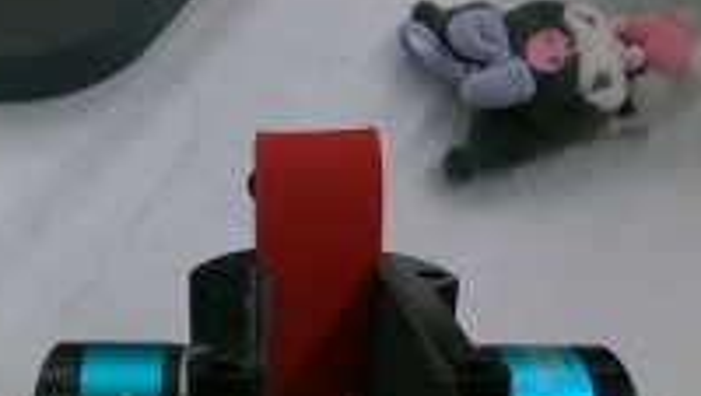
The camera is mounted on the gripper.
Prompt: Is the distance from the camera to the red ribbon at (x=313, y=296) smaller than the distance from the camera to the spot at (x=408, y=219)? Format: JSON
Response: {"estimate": true}

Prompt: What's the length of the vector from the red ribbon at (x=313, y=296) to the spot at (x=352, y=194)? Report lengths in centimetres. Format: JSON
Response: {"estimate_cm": 1.4}

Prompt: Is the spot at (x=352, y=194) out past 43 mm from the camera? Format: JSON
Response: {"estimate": true}

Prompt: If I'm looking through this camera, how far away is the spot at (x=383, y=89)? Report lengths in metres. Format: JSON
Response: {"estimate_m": 0.383}

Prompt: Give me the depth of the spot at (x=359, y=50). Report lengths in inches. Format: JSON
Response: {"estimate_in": 15.6}

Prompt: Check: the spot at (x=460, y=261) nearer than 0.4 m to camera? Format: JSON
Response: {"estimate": true}

